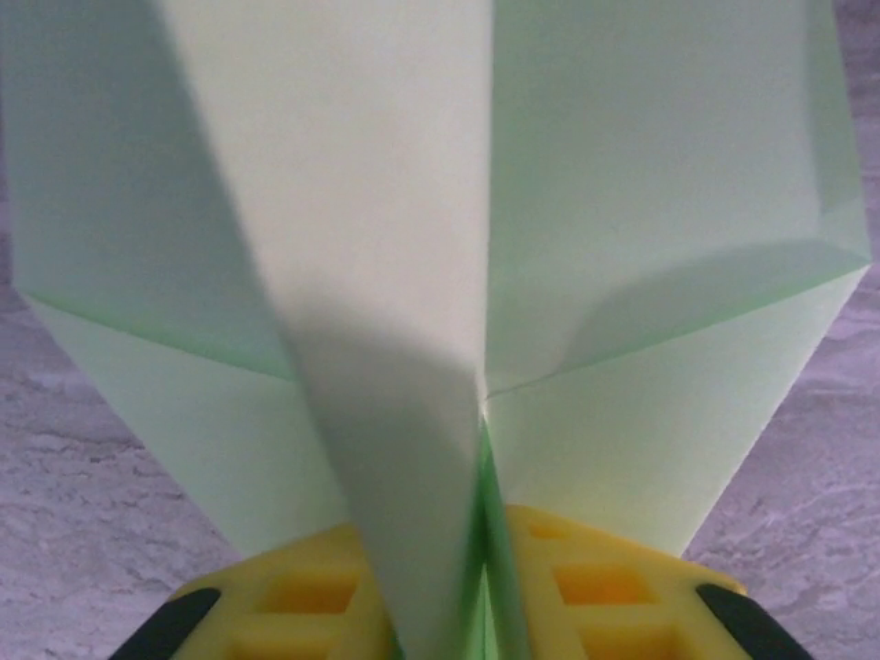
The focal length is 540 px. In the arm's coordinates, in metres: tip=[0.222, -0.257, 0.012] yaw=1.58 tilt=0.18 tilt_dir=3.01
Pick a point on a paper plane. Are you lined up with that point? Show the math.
Paper plane: pixel (659, 208)
Spot straight below the gripper: (454, 533)
Error right in the image ≈ 0.029 m
Error up in the image ≈ 0.055 m
Image right, in the arm's axes = (cos(yaw), sin(yaw)) = (cos(1.58), sin(1.58)) = (-0.009, 1.000)
Image up, in the arm's axes = (-sin(yaw), cos(yaw)) = (-1.000, -0.009)
Move = error right × image right + error up × image up = 0.029 × (-0.009, 1.000) + 0.055 × (-1.000, -0.009) = (-0.055, 0.029) m
Target = tip + move = (0.222, -0.257) + (-0.055, 0.029) = (0.167, -0.228) m
Distance to move = √((-0.055)² + 0.029²) = 0.062 m
Lined up (within 0.02 m)? 0.062 ≥ 0.02, so no
